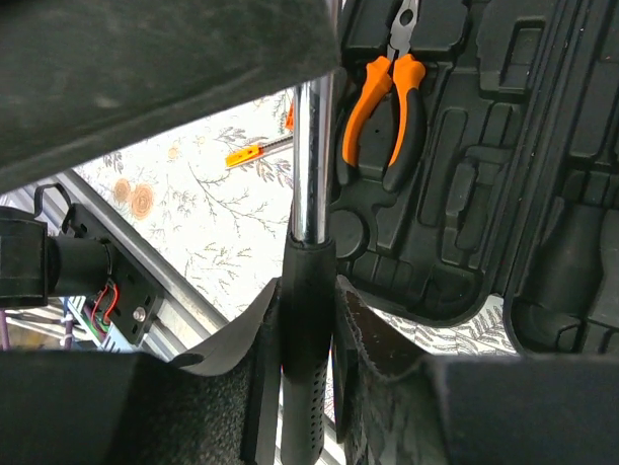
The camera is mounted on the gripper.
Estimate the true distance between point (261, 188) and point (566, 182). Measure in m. A straight line from point (261, 188) to point (566, 182) would be 0.226 metres long.
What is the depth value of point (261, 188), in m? From the lens, point (261, 188) is about 0.348 metres away.
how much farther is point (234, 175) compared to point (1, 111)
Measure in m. The additional distance from the camera to point (234, 175), beyond point (1, 111), is 0.307 metres.
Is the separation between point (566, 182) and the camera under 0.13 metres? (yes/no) no
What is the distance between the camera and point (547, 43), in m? The camera sees point (547, 43) at a depth of 0.218 metres.
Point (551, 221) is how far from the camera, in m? Relative to the camera, point (551, 221) sits at a depth of 0.216 metres.
